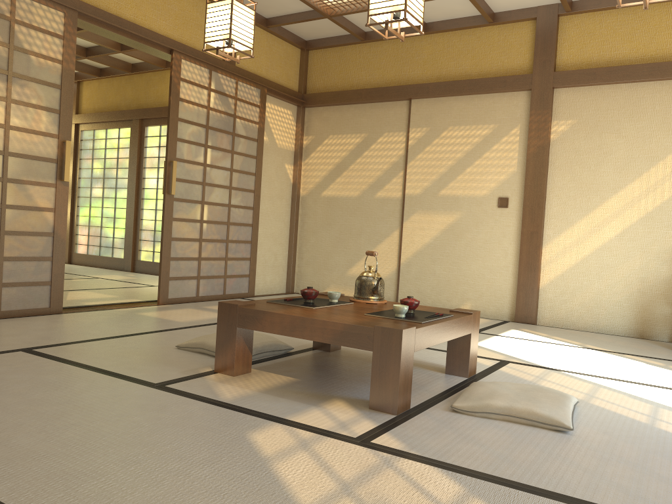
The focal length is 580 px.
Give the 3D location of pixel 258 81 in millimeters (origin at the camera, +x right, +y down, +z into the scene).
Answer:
(-827, -1817, 6186)

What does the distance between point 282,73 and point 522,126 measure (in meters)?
2.75

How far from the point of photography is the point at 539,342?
4443mm

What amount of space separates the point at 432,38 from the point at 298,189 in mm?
2252

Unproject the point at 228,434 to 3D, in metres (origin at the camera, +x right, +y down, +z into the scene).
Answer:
(-0.37, 0.63, 2.02)

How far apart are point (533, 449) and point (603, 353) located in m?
2.40

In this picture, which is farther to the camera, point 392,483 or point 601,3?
point 601,3

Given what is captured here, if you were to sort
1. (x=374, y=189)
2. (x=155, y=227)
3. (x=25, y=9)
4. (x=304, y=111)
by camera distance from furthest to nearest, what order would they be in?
(x=155, y=227) > (x=304, y=111) > (x=374, y=189) > (x=25, y=9)

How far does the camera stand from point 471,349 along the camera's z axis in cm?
310

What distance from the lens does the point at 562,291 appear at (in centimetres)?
541

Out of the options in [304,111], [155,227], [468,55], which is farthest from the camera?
[155,227]

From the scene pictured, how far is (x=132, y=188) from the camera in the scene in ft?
27.8

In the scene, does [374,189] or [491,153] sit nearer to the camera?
[491,153]

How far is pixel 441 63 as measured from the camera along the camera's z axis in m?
6.05

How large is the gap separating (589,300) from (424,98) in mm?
2623

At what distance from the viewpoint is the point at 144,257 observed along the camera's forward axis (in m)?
8.43

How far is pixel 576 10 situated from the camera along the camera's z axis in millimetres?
5302

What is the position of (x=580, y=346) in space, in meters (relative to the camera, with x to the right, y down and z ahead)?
(1.84, 0.71, 4.38)

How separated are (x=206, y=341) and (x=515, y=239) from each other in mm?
3479

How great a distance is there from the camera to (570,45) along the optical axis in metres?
5.39

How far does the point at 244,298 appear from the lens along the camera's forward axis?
609 cm

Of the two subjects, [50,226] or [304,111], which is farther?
[304,111]

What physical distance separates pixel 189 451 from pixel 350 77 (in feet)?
18.0
